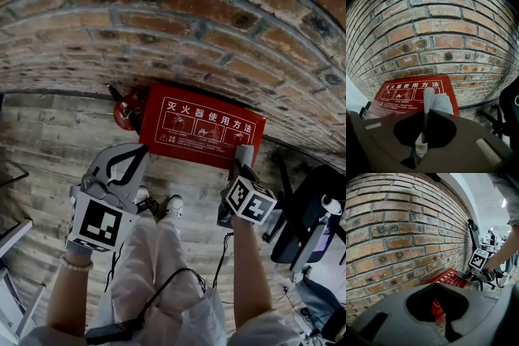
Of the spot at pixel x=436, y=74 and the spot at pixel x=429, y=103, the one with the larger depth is the spot at pixel x=436, y=74.
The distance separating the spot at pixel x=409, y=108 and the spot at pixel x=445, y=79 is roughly 16.2 centimetres.
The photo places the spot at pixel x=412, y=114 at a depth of 7.1 centimetres.
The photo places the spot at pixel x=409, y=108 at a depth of 13.4 centimetres.
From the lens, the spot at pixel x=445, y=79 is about 19.9 centimetres away.
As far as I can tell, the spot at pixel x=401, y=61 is 19.3 centimetres from the camera.
